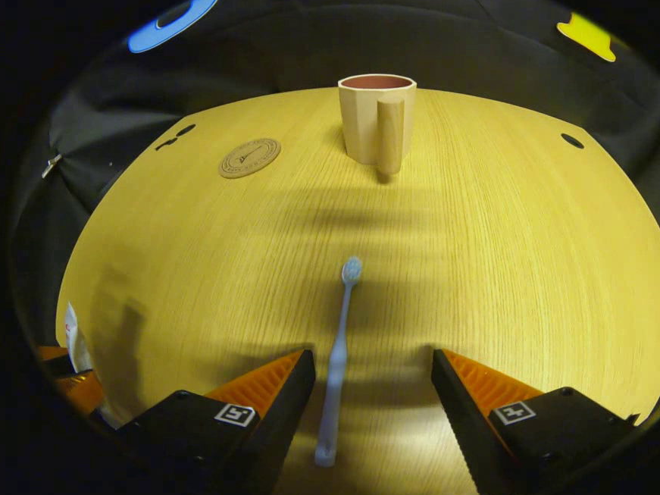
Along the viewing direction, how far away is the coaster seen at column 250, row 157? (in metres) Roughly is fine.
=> 0.30
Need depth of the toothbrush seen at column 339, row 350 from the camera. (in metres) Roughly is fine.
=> 0.15
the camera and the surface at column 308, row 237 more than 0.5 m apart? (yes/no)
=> No.
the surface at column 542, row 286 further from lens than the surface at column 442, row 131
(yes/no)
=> No.
